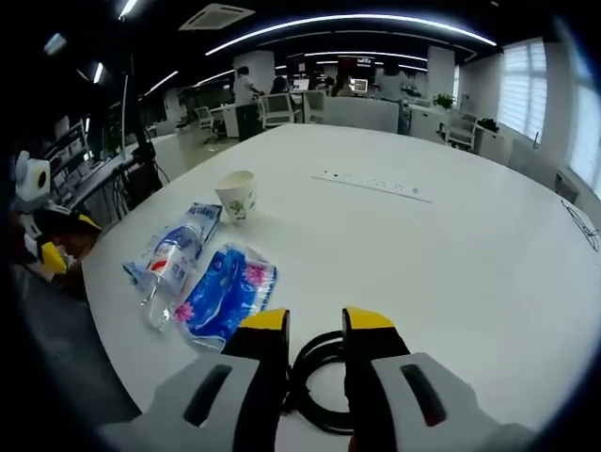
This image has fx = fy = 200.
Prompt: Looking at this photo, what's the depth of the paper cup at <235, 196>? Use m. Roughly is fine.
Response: 0.30 m

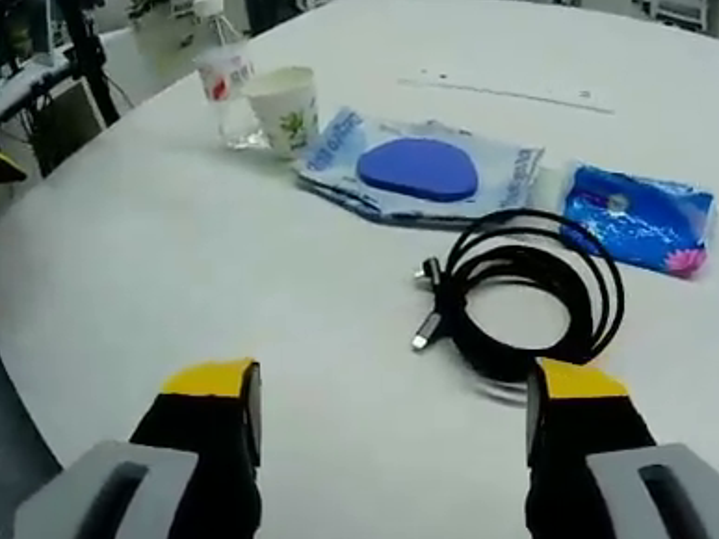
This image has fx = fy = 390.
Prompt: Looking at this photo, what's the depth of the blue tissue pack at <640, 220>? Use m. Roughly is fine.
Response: 0.25 m

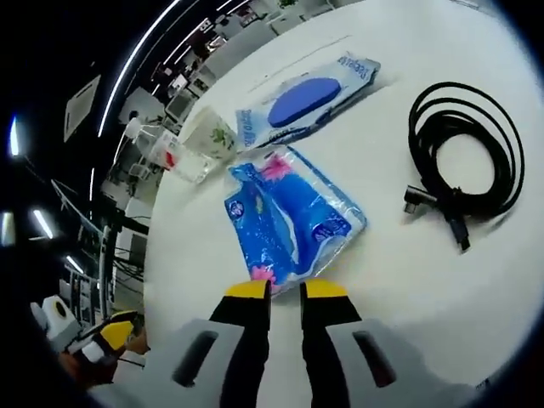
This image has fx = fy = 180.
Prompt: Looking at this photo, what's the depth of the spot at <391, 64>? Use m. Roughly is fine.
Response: 0.16 m

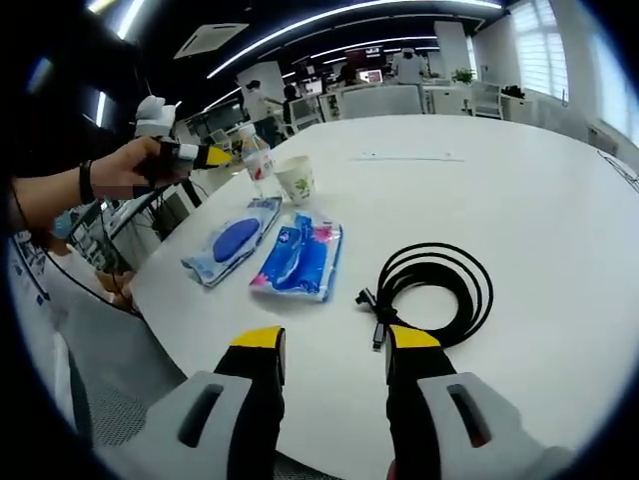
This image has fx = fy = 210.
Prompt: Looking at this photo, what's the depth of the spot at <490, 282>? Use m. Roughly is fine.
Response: 0.15 m

